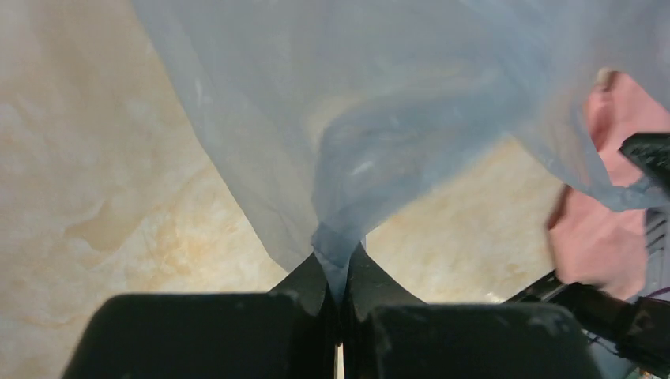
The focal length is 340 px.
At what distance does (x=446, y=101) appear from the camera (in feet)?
1.081

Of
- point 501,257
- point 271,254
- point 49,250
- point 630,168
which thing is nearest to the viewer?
point 49,250

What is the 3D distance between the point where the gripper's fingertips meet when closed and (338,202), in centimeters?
14.5

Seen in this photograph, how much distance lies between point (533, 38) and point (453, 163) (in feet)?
0.566

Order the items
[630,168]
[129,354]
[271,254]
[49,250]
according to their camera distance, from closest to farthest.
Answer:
[129,354] → [49,250] → [271,254] → [630,168]

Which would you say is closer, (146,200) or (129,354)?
(129,354)

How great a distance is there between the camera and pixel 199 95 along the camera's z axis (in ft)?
0.761

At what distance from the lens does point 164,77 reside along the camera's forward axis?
220 millimetres

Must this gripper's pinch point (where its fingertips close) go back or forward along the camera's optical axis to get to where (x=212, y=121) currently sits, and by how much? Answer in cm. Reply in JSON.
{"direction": "forward", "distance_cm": 9.0}

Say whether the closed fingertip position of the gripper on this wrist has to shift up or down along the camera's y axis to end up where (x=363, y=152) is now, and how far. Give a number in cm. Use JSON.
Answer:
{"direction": "up", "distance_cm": 5.1}

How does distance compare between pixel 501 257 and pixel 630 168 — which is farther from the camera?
pixel 630 168

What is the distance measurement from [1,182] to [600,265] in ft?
2.181

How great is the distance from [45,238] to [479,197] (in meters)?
0.385

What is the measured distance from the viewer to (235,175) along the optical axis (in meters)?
0.251

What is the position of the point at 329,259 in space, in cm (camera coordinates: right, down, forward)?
(-0.3, 2.1, 10.3)

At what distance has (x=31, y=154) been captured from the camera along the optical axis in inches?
7.65

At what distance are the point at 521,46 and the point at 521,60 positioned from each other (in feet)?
0.045

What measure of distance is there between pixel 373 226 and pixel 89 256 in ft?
0.717

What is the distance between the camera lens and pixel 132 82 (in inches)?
8.34

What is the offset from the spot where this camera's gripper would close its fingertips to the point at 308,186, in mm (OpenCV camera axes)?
(-26, -22, 128)

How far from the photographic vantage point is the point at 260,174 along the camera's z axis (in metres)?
0.258

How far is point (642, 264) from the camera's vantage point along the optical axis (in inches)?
20.89

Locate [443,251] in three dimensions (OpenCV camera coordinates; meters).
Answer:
(0.113, 0.068, 0.374)

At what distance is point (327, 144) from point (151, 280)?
6.43 inches

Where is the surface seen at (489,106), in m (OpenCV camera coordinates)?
(0.158, -0.089, 0.361)

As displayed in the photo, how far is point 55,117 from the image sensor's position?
7.75 inches

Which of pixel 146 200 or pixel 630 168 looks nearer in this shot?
pixel 146 200
